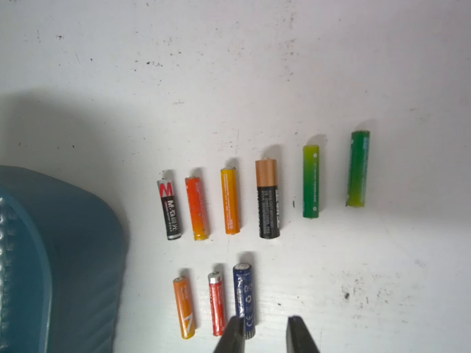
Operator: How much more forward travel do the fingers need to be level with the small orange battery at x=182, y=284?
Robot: ~6cm
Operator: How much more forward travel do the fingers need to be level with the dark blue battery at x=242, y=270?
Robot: ~6cm
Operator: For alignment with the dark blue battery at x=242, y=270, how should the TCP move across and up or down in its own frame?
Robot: Left by 1cm, down by 2cm
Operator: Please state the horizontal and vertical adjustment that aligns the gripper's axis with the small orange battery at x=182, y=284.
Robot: Left by 6cm, down by 4cm
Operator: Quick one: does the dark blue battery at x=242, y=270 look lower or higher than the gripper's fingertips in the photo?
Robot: Higher
